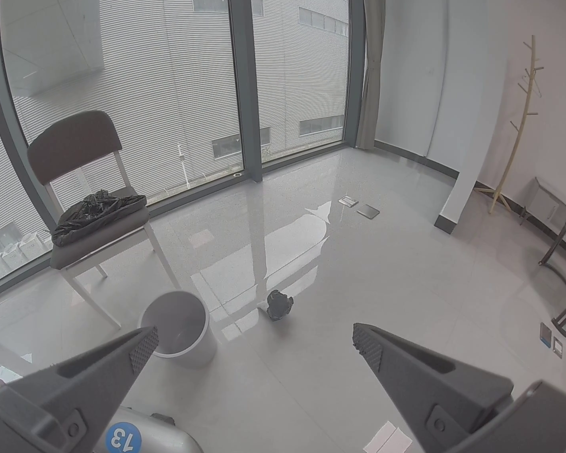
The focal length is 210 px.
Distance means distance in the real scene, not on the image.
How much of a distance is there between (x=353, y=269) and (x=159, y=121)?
1.434 meters

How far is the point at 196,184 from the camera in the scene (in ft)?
4.875

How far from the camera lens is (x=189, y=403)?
0.508 metres

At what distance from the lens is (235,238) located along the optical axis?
1160 mm

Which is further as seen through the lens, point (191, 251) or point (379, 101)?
point (379, 101)

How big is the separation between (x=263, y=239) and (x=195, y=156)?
82.0cm

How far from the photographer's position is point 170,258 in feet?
3.311

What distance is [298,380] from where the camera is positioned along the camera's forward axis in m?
0.609

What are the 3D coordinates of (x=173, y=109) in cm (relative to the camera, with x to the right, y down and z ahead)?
(-68.8, -77.0, 110.3)

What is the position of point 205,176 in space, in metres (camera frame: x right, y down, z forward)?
(-0.601, -0.397, 1.514)

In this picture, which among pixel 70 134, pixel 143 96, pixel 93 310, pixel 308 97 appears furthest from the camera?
pixel 308 97

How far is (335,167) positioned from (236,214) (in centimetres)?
115.4

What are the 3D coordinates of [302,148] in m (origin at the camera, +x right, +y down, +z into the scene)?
(0.212, -0.809, 2.086)

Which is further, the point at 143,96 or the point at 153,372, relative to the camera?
the point at 143,96

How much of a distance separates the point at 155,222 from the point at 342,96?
2.333 m

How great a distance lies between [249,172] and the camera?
1694 millimetres

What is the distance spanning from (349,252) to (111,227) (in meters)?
1.084

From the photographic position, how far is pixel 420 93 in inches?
72.16

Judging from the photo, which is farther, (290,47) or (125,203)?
(290,47)

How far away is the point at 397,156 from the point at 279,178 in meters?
1.668

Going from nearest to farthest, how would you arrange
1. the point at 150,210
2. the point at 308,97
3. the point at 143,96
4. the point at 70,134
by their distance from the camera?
the point at 70,134
the point at 143,96
the point at 150,210
the point at 308,97

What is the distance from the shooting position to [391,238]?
3.927ft

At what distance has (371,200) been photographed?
152.5 centimetres
